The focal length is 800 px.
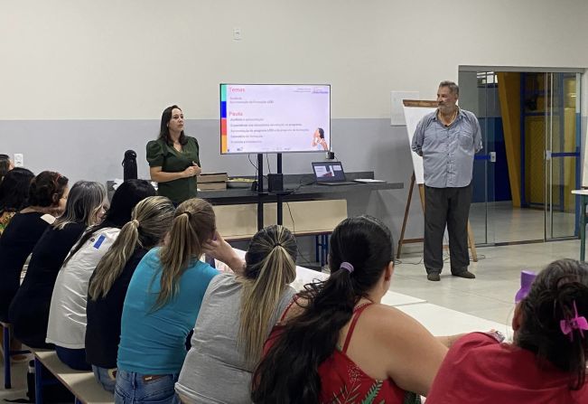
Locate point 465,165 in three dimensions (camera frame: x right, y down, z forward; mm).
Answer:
(1564, -329, 7332)

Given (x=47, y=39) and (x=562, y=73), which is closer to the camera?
(x=47, y=39)

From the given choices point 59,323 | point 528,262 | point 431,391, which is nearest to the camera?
point 431,391

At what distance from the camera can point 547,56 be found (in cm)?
959

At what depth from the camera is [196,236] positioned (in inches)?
113

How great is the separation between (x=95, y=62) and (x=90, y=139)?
2.26 ft

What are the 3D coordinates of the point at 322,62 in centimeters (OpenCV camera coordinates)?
(29, -142, 820)

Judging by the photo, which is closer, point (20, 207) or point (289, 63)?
point (20, 207)

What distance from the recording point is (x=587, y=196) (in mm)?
7270

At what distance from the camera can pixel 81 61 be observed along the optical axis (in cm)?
716

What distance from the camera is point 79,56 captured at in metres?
7.15

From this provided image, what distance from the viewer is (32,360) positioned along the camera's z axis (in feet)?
14.1

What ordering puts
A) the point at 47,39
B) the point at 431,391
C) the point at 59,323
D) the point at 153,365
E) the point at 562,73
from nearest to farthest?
the point at 431,391 < the point at 153,365 < the point at 59,323 < the point at 47,39 < the point at 562,73

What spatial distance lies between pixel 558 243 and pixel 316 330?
822cm

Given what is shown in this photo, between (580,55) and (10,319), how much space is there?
315 inches

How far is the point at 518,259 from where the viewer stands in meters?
8.47

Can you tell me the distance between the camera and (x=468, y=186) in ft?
24.2

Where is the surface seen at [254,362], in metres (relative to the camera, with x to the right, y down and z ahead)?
(-0.12, 0.49, 2.44)

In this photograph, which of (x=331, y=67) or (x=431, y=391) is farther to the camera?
(x=331, y=67)

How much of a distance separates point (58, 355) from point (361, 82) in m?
5.43

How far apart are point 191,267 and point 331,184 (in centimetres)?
514

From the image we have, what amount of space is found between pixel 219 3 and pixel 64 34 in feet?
4.95

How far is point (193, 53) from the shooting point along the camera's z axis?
7.61 m
